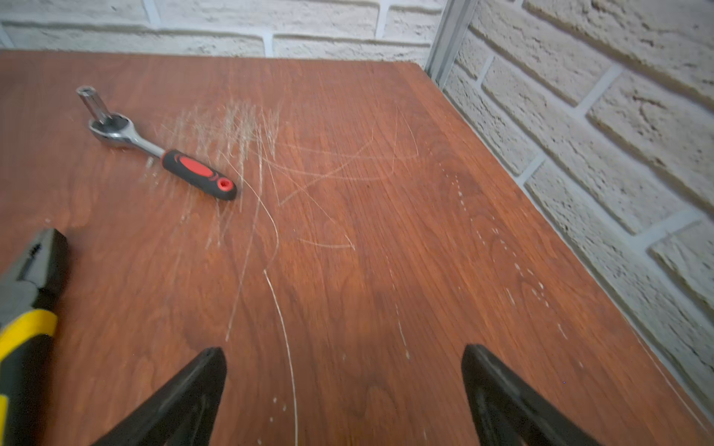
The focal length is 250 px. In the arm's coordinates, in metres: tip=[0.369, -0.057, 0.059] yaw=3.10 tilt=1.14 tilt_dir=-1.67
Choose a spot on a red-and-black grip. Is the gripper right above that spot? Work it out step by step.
Red-and-black grip: pixel (197, 173)
Where the gripper would land: (337, 382)
Error right in the picture ~ -0.110 m
Error up in the picture ~ 0.123 m
Picture right, in the arm's axes = (cos(yaw), sin(yaw)) = (cos(3.10), sin(3.10)) = (-0.999, 0.042)
Picture up, in the arm's axes = (-sin(yaw), cos(yaw)) = (-0.042, -0.999)
Move = error right * picture right + error up * picture up = -0.110 * (-0.999, 0.042) + 0.123 * (-0.042, -0.999) = (0.105, -0.127) m
Target = tip + move = (0.369, -0.057) + (0.105, -0.127) = (0.474, -0.184) m
Length of the move = sqrt(0.105**2 + (-0.127)**2) = 0.165 m
Lined up (within 0.02 m)? 0.165 >= 0.02, so no
